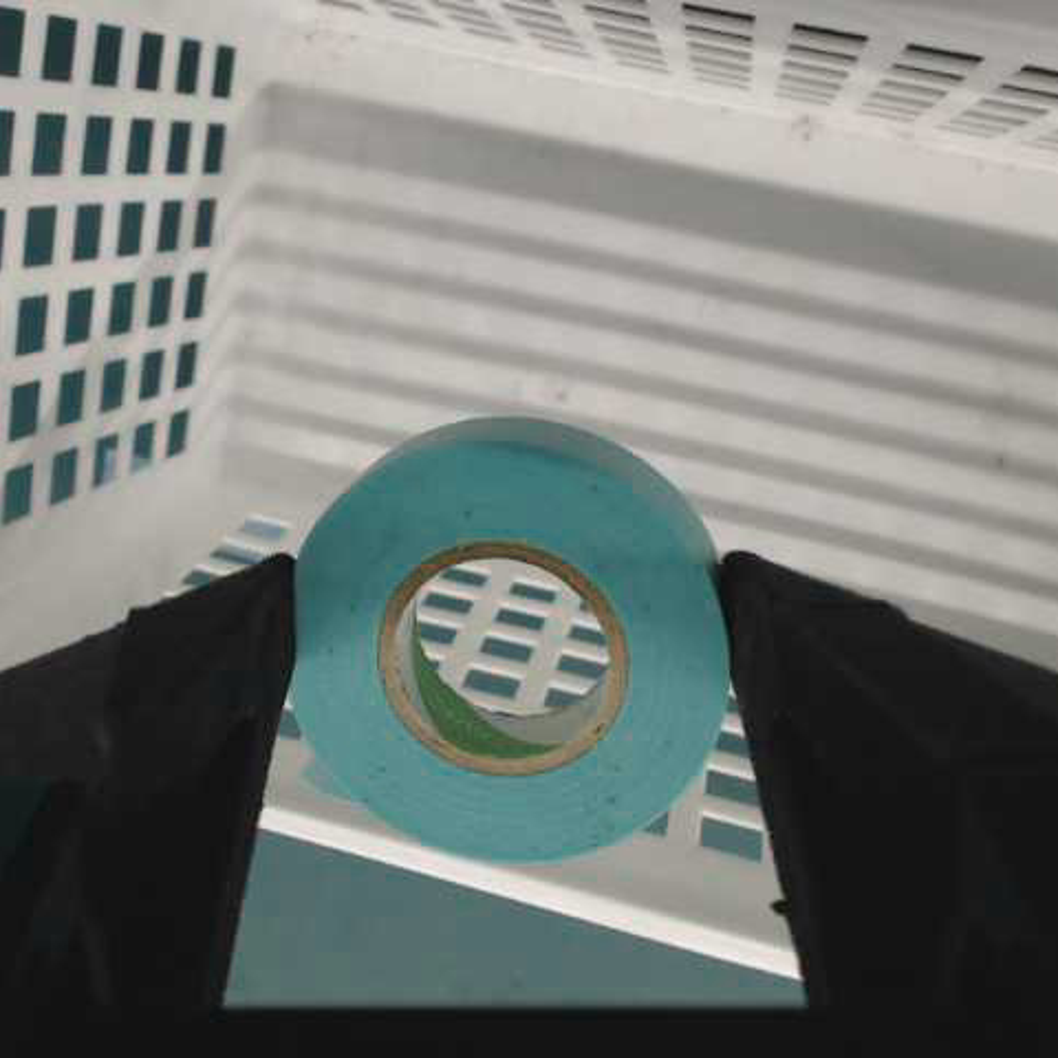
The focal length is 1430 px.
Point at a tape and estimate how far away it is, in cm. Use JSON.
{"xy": [558, 783], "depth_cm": 16.4}
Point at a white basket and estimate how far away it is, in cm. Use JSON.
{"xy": [851, 258], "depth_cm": 30.2}
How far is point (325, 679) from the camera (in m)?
0.164
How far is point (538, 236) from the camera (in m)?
0.313
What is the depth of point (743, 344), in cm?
31.0
